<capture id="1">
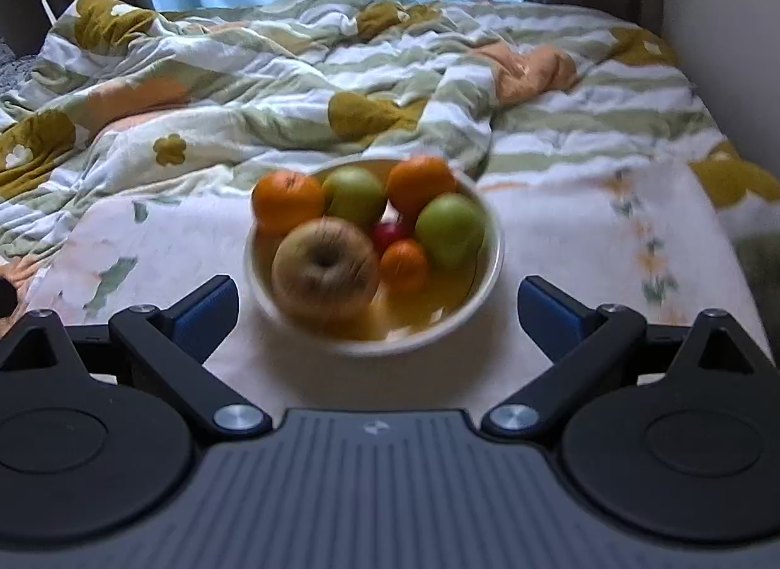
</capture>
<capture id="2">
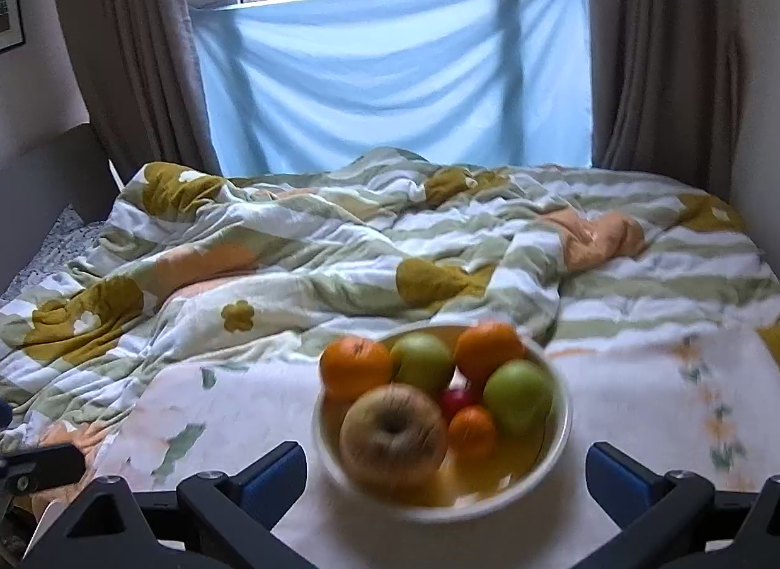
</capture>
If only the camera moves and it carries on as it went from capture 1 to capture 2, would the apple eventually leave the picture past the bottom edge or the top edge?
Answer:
the bottom edge
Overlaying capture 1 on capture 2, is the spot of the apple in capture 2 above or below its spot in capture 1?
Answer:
below
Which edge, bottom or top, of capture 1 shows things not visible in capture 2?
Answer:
bottom
